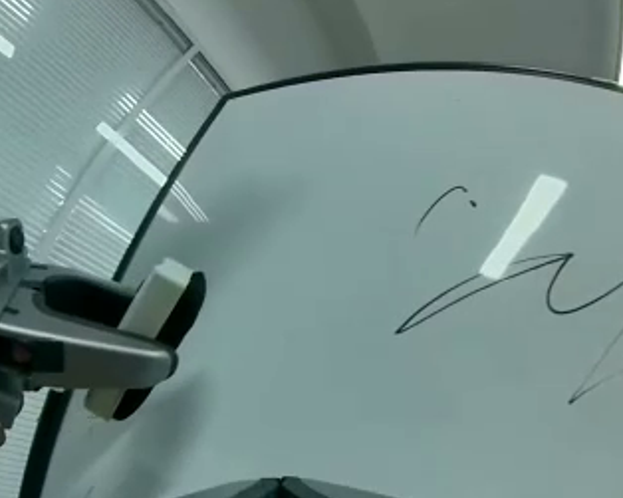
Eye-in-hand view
Is the surface at x=510, y=104 at less than 170 millimeters from the camera?
A) Yes B) No
-> B
Roughly how far is the surface at x=510, y=104 from the surface at x=467, y=177 in the actual scene?
A) 78 millimeters B) 143 millimeters
-> B
Am I right that the surface at x=403, y=72 is closer to the camera than the surface at x=467, y=177, or not?
A) Yes B) No
-> B
The surface at x=76, y=127 and the surface at x=552, y=155: which of them is farther from the lens?
A) the surface at x=552, y=155 B) the surface at x=76, y=127
-> B
In this image, which is closer: the surface at x=254, y=316 or the surface at x=491, y=443?
A) the surface at x=491, y=443 B) the surface at x=254, y=316
-> A
